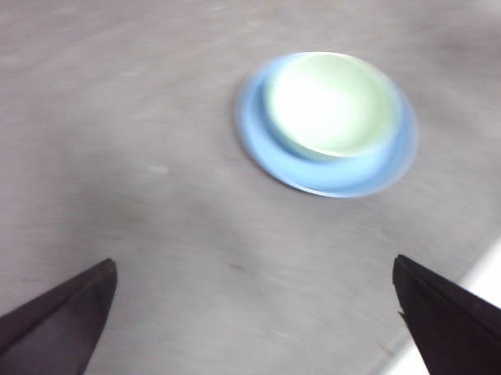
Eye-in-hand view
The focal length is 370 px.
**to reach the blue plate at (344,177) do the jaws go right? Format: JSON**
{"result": true}

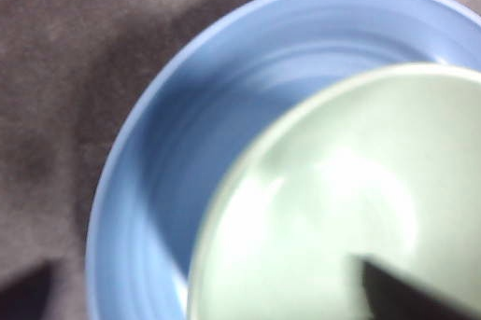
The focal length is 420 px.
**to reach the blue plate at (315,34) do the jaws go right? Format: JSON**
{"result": true}

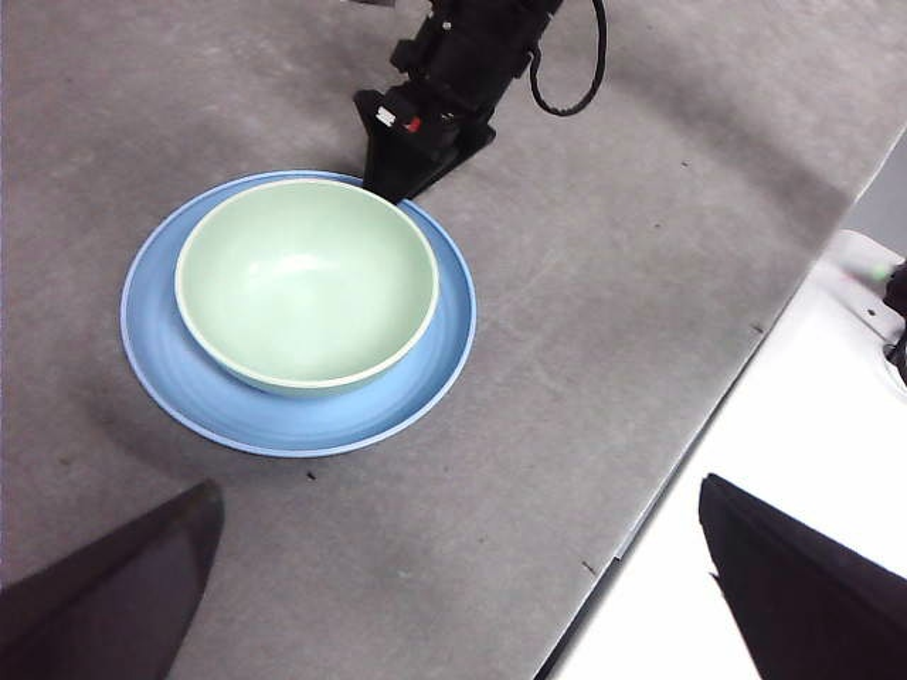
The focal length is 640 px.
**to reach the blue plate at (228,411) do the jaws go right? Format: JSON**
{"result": false}

